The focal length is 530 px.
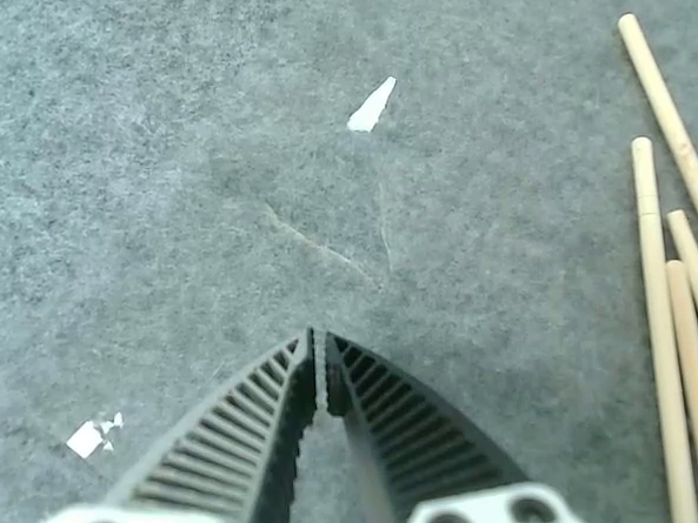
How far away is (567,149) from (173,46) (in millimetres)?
139

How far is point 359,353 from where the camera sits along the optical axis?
12.5cm

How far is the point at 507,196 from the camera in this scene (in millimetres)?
166

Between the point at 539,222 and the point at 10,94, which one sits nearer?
the point at 539,222

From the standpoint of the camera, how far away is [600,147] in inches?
6.67

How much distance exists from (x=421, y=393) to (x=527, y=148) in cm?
9.9

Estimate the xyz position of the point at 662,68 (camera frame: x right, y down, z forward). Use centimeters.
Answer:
(10.4, -6.4, 17.5)

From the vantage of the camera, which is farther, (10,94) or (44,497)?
(10,94)

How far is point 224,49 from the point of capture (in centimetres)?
18.7

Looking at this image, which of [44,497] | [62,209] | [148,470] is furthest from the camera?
[62,209]

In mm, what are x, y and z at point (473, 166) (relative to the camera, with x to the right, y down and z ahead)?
(40, -31, 170)

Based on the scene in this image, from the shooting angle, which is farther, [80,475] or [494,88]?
[494,88]

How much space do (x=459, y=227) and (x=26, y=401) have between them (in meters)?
0.137

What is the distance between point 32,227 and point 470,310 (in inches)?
5.50

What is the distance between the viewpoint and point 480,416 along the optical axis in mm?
149

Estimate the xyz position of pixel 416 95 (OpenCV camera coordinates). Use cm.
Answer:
(2.3, -5.6, 17.8)

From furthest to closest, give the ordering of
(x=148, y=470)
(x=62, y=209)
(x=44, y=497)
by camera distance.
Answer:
1. (x=62, y=209)
2. (x=44, y=497)
3. (x=148, y=470)

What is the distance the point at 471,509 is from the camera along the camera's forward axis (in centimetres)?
7.3

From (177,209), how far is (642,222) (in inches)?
5.67

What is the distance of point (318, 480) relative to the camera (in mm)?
146

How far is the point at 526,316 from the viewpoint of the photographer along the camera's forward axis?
15.6 cm

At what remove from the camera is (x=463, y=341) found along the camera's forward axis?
0.508 ft

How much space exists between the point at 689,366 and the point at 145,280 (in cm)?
15.9
